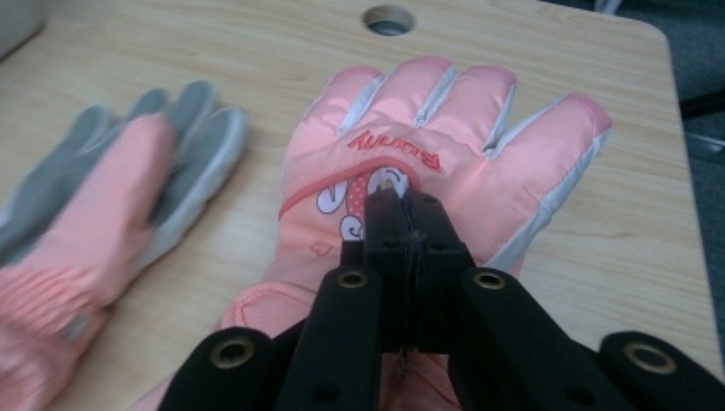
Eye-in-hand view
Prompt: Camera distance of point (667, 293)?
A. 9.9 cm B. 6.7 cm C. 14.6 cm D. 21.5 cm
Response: D

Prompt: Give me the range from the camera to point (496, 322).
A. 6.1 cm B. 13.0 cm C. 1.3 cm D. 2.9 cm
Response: A

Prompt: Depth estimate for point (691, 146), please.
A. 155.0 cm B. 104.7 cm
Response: B

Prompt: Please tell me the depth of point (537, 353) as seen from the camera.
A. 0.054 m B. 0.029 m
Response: A

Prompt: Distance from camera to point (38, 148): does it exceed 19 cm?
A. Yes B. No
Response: A

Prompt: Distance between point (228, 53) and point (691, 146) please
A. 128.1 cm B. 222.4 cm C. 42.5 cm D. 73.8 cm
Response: A

